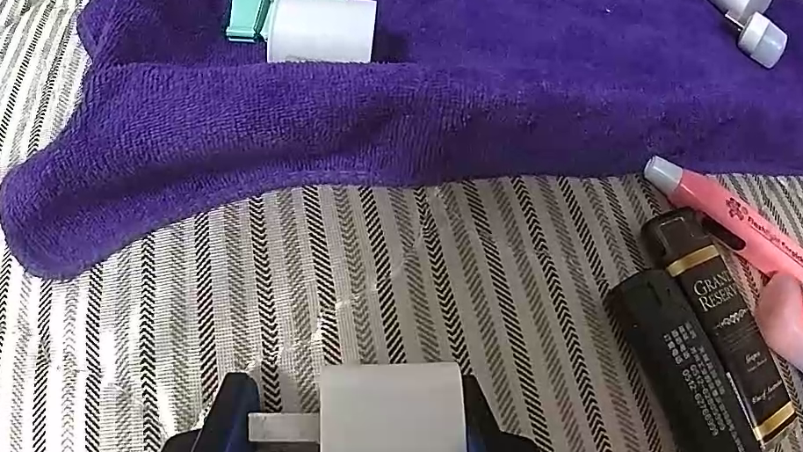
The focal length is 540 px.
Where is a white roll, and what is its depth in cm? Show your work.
Pixel: (390, 420)
Edge pixels: (320, 430), (465, 427)
Size in pixels = sqrt((465 - 320)^2 + (430 - 427)^2) = 145 px
Physical size: about 2.8 cm
Distance = focal length * physical size / size in pixels = 540 * 2.8 / 145 = 10.4 cm
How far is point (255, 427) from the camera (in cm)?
10.7
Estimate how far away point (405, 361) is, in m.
0.132
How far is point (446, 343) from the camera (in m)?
0.135
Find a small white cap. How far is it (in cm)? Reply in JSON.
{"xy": [663, 175], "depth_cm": 15.5}
